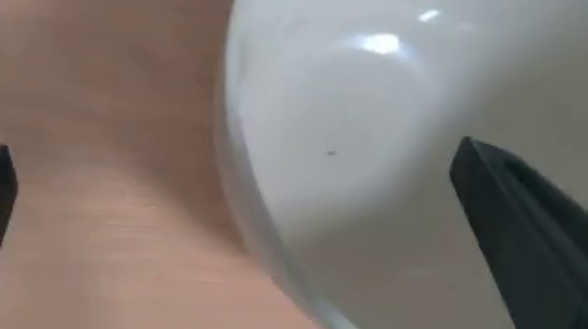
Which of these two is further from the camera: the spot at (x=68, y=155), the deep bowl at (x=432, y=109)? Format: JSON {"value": "deep bowl at (x=432, y=109)"}
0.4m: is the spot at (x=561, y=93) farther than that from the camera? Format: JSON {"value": false}
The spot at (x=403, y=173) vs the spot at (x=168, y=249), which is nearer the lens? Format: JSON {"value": "spot at (x=168, y=249)"}
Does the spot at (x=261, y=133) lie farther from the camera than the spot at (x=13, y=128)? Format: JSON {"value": true}
